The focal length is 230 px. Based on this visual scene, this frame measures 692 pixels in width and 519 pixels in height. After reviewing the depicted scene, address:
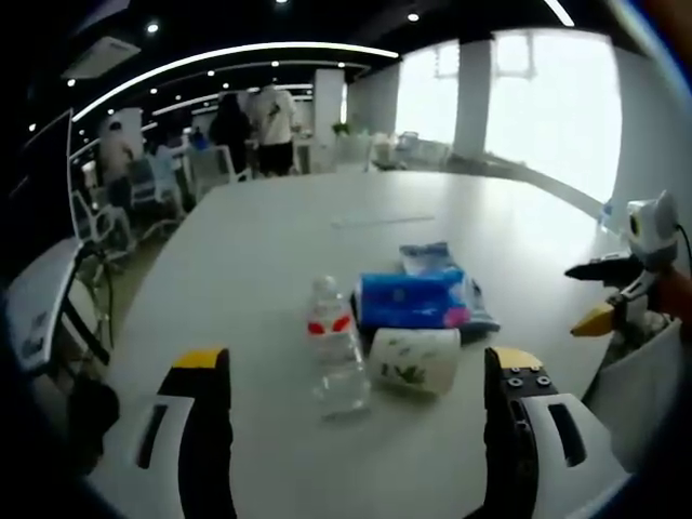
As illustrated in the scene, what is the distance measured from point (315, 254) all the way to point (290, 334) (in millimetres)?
191

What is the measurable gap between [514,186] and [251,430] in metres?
1.814

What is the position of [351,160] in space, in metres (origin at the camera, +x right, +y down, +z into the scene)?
(-0.028, -0.932, 2.175)

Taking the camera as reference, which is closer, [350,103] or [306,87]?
[306,87]

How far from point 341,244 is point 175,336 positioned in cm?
34.8

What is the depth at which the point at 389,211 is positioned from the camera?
2.096ft

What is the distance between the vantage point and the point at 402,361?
0.617 feet

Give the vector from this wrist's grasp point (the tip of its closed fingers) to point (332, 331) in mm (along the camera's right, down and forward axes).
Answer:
(-19, 25, 87)

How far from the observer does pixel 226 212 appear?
615mm

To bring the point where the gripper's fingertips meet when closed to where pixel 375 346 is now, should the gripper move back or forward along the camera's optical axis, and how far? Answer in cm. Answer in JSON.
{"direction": "forward", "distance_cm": 8.0}

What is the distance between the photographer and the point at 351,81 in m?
5.342

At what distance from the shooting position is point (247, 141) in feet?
7.114

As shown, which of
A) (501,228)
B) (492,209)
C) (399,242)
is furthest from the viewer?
(492,209)

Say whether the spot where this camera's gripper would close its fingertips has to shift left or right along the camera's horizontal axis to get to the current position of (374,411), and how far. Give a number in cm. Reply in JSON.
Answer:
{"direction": "right", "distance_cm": 2.2}

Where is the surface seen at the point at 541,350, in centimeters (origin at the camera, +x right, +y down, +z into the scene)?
(26.9, 14.0, 22.6)

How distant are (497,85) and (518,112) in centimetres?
47.5

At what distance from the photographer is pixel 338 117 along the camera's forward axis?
499.3 centimetres

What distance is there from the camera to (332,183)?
0.903 metres

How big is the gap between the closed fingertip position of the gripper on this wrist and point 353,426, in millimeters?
122

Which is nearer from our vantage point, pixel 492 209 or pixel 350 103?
pixel 492 209

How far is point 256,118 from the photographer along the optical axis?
2.023m

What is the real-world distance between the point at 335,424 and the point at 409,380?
3.24 inches

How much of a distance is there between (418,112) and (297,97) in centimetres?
335.0

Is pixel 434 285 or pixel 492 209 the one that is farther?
pixel 492 209

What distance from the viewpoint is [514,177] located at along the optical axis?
2003 mm

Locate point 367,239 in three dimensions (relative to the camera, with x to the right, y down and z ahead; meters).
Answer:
(0.026, -0.030, 0.490)

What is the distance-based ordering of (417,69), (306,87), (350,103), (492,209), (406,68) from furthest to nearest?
(350,103) → (306,87) → (406,68) → (417,69) → (492,209)
